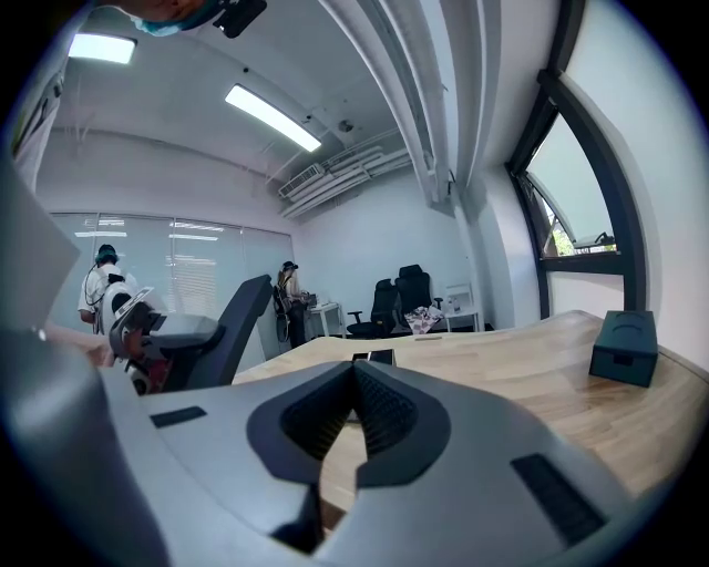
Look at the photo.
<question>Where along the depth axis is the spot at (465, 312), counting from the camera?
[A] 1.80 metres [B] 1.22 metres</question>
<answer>A</answer>
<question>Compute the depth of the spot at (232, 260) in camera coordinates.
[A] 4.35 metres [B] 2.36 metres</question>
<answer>B</answer>
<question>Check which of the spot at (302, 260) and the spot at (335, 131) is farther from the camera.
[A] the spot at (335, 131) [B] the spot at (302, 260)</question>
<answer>B</answer>
